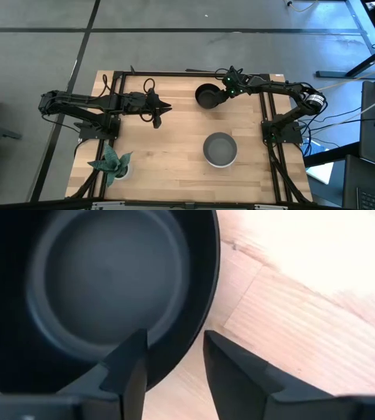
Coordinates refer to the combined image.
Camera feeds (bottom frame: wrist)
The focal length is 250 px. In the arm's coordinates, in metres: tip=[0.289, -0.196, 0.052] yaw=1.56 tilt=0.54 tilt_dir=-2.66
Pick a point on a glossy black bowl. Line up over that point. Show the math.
Glossy black bowl: pixel (78, 261)
Where the gripper would land: (186, 342)
Gap right in the image ≈ -0.089 m
Gap up in the image ≈ 0.058 m
Image right, in the arm's axes = (cos(yaw), sin(yaw)) = (cos(1.56), sin(1.56)) = (0.011, 1.000)
Image up, in the arm's axes = (-sin(yaw), cos(yaw)) = (-1.000, 0.011)
Move = gap right × image right + gap up × image up = -0.089 × (0.011, 1.000) + 0.058 × (-1.000, 0.011) = (-0.059, -0.088) m
Goal = tip + move = (0.289, -0.196) + (-0.059, -0.088) = (0.230, -0.284) m
Distance to move = √((-0.059)² + (-0.088)²) = 0.106 m
Lined up to begin with (within 0.02 m)? 0.106 ≥ 0.02, so no
